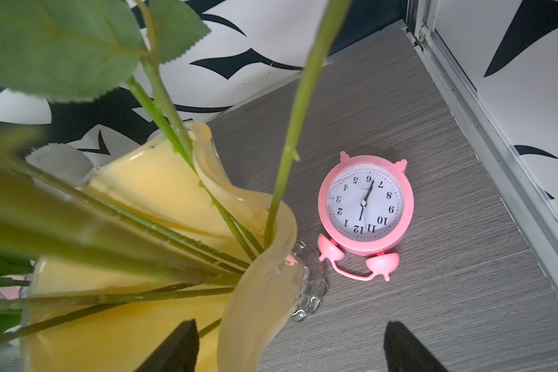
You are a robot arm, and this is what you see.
> How far sideways must you move the gripper to be aligned with the pink alarm clock at x=364, y=191 in mm?
right by 73 mm
> Along the approach direction, how far must the gripper still advance to reach the pink alarm clock at x=364, y=191 in mm?
201 mm
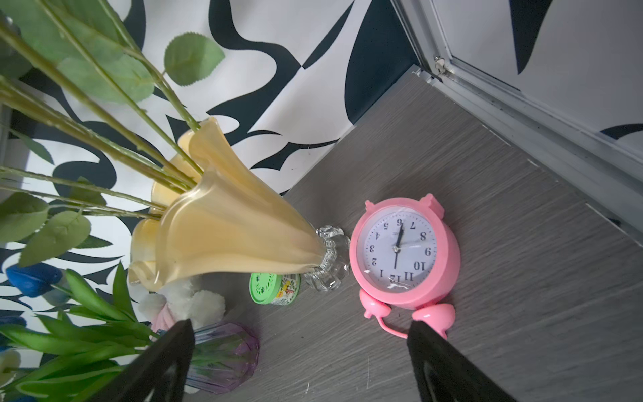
> How far sideways must you move the gripper to be aligned with the small purple vase at x=226, y=348 in mm?
left by 125 mm
> Along the approach direction, how far must the gripper still advance to reach the pink alarm clock at x=405, y=250 in mm?
130 mm
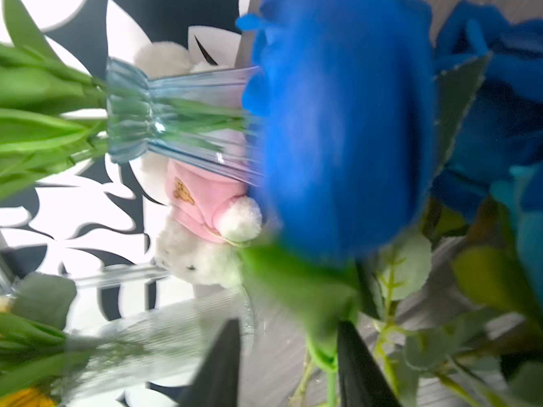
> How far sideways must you move the gripper to be aligned with the vase at x=181, y=118 in mm?
left by 76 mm
> Along the approach direction, how far must the gripper still advance to reach the vase at x=181, y=118 in mm?
104 mm
